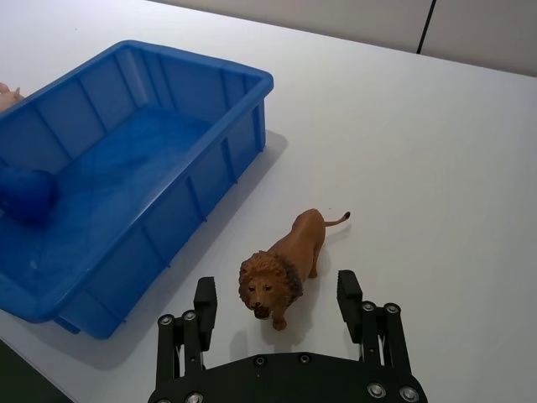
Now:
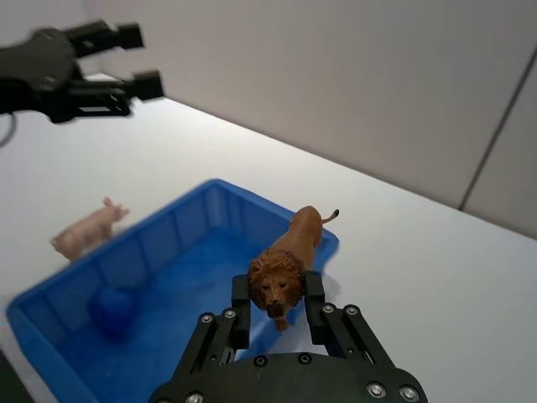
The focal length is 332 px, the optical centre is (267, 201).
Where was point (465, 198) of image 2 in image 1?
[421, 40]
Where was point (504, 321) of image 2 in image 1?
[463, 149]
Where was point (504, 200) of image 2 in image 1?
[463, 31]
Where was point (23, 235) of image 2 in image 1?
out of view
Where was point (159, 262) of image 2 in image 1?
[77, 145]
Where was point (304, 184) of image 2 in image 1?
[244, 52]
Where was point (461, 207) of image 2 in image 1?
[419, 50]
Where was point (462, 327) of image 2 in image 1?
[420, 162]
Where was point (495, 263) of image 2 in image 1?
[454, 99]
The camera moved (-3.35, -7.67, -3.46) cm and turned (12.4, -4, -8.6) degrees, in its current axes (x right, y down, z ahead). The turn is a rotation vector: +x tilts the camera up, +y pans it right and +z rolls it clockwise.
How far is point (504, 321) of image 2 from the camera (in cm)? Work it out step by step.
Same point in image 1: (463, 149)
Lens distortion: small
Without the rotation = (463, 149) rotated by (-12.4, 4, 8.6) degrees = (496, 253)
Parallax in y = 253 − 321 = -68 px
Pixels from centre = 253 − 201 = 52 px
Depth = (focal length × move down − pixels from centre × move ahead) ÷ parallax = (332 × (-7.67) − 52 × (-3.46)) ÷ (-68) = (-2546.44 − (-179.92)) ÷ (-68) = -2366.52 ÷ (-68) = 34.8 cm
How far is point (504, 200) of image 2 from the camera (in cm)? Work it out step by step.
Same point in image 1: (463, 31)
Lens distortion: small
Without the rotation = (463, 31) rotated by (-12.4, 4, 8.6) degrees = (497, 139)
Parallax in y = 139 − 200 = -61 px
Pixels from centre = 139 − 201 = -62 px
Depth = (focal length × move down − pixels from centre × move ahead) ÷ parallax = (332 × (-7.67) − (-62) × (-3.46)) ÷ (-61) = (-2546.44 − 214.52) ÷ (-61) = -2760.96 ÷ (-61) = 45.3 cm
